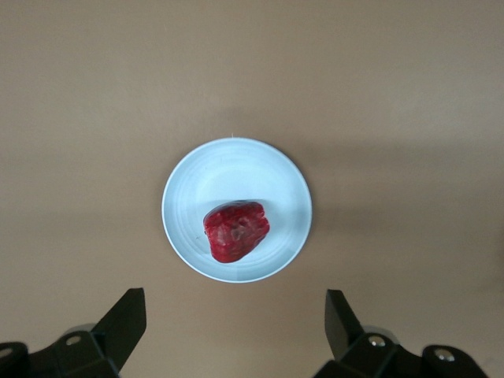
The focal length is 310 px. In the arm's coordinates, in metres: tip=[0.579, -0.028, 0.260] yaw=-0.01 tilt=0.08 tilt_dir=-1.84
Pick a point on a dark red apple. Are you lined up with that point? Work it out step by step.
Dark red apple: pixel (237, 224)
Going straight down, the gripper lands at: (249, 214)
Offset right in the image ≈ -0.014 m
Offset up in the image ≈ -0.010 m
Image right, in the arm's axes = (cos(yaw), sin(yaw)) = (cos(-0.01), sin(-0.01)) = (1.000, -0.010)
Image up, in the arm's axes = (-sin(yaw), cos(yaw)) = (0.010, 1.000)
Move = offset right × image right + offset up × image up = -0.014 × (1.000, -0.010) + (-0.010) × (0.010, 1.000) = (-0.014, -0.010) m
New position = tip + move = (0.579, -0.028) + (-0.014, -0.010) = (0.565, -0.038) m
Distance to move = √((-0.014)² + (-0.010)²) = 0.017 m
Lined up (within 0.02 m)? 0.017 < 0.02, so yes
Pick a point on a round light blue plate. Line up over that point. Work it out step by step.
Round light blue plate: pixel (228, 169)
Going straight down, the gripper lands at: (249, 214)
Offset right in the image ≈ -0.030 m
Offset up in the image ≈ 0.052 m
Image right, in the arm's axes = (cos(yaw), sin(yaw)) = (cos(-0.01), sin(-0.01)) = (1.000, -0.010)
Image up, in the arm's axes = (-sin(yaw), cos(yaw)) = (0.010, 1.000)
Move = offset right × image right + offset up × image up = -0.030 × (1.000, -0.010) + 0.052 × (0.010, 1.000) = (-0.029, 0.052) m
New position = tip + move = (0.579, -0.028) + (-0.029, 0.052) = (0.550, 0.024) m
Distance to move = √((-0.029)² + 0.052²) = 0.060 m
Lined up already (within 0.02 m)? 0.060 ≥ 0.02, so no
